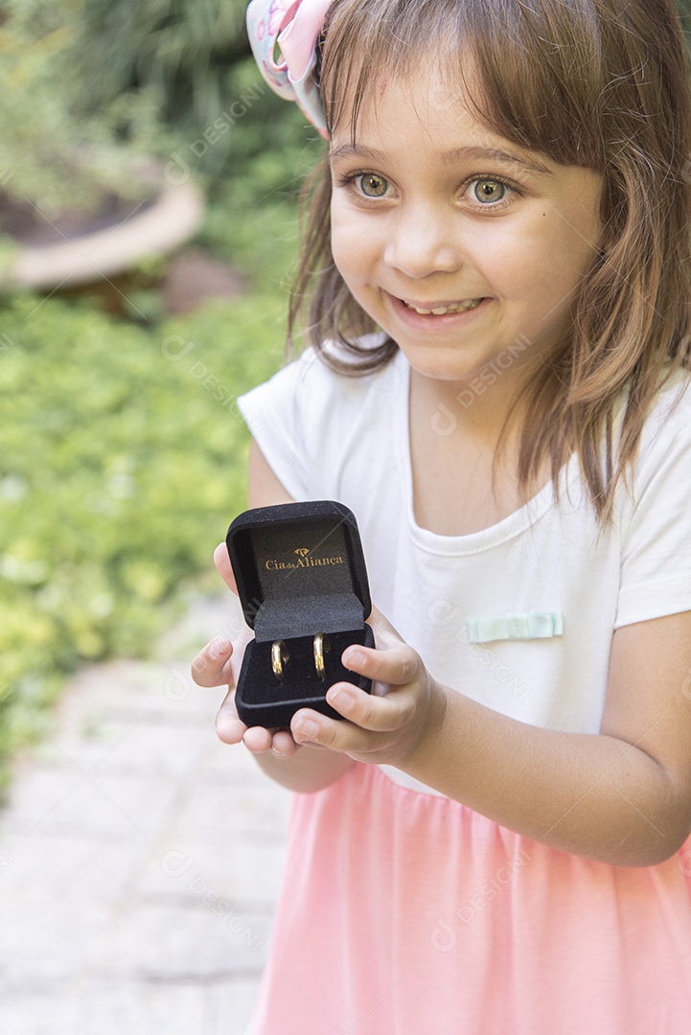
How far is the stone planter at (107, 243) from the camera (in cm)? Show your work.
Opposite edges: (0, 284), (203, 192)
Real size ~ 29.1 cm
Apparent size = sqrt((203 - 0)**2 + (284 - 192)**2) = 223 px
Focal length ~ 1810 px
Distance from the camera = focal length * real size / apparent size = 1810 * 29.1 / 223 = 236.2 cm
